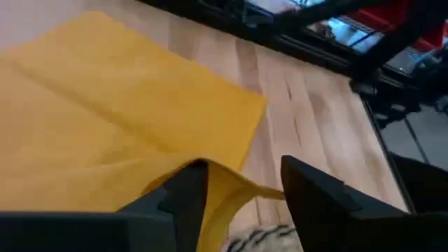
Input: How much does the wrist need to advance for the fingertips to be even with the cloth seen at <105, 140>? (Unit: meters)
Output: Approx. 0.081 m
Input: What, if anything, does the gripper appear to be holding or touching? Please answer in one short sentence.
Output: The gripper appears to be touching the raised edge of a yellow cloth.
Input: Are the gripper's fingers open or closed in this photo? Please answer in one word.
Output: Open
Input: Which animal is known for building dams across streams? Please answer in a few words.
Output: The beaver
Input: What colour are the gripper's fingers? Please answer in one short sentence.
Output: The gripper's fingers are black.
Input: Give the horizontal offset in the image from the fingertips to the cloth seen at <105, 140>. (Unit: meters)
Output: Left by 0.113 m
